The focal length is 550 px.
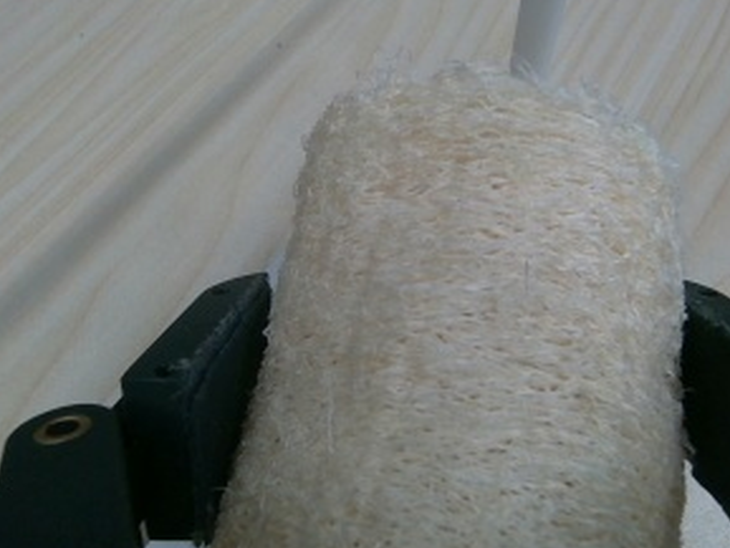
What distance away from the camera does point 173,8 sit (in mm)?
195

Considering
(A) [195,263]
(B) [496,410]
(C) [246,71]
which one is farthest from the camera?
(C) [246,71]

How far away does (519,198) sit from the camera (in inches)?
2.66

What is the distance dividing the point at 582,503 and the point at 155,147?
0.153 meters

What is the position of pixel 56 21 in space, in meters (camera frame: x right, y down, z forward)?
(-0.105, -0.087, 0.196)

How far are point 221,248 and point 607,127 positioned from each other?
0.106m

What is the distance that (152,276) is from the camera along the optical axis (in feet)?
0.486

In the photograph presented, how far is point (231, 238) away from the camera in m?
0.151

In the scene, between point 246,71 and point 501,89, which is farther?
point 246,71

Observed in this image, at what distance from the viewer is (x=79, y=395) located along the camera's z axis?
0.443 feet

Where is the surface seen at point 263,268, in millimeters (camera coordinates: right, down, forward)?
(-26, -1, 145)

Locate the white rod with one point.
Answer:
(541, 23)

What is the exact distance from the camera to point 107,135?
171 mm

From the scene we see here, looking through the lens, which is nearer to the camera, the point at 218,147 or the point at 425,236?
the point at 425,236

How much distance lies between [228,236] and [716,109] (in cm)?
14.8

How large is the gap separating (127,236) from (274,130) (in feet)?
0.168

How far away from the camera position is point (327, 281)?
0.234 feet

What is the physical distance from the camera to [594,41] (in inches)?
6.87

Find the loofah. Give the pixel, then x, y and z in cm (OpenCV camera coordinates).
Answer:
(478, 339), at (1.3, 0.8, 6.2)
